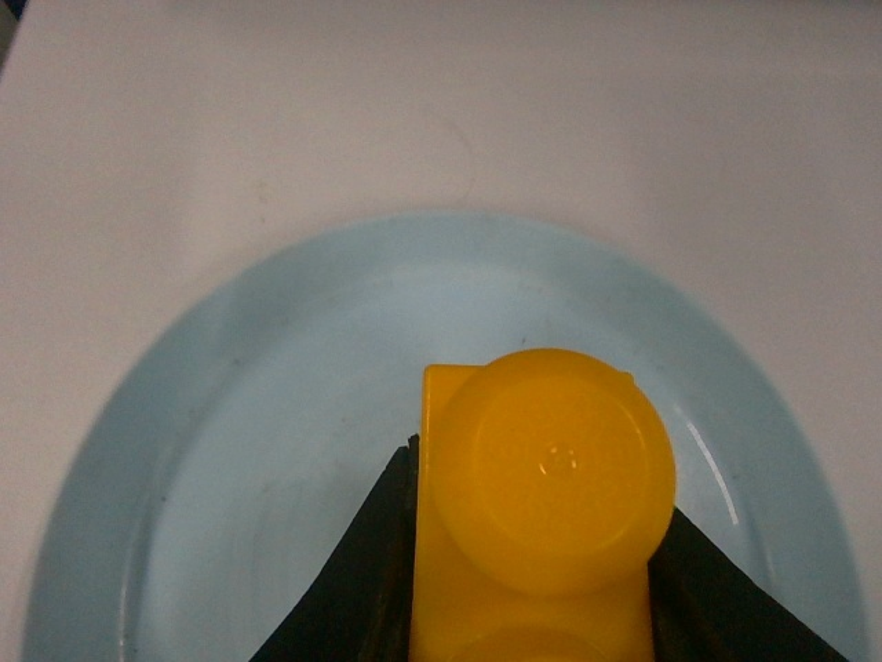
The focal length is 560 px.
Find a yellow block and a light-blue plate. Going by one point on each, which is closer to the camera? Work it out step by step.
Yellow block: at (546, 506), depth ≈ 6.4 cm
Light-blue plate: at (222, 475), depth ≈ 14.0 cm
Comparison: 6.4 < 14.0
Closer: yellow block
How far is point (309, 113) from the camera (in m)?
0.20
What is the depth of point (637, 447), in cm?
6.7
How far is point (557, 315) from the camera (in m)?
0.17
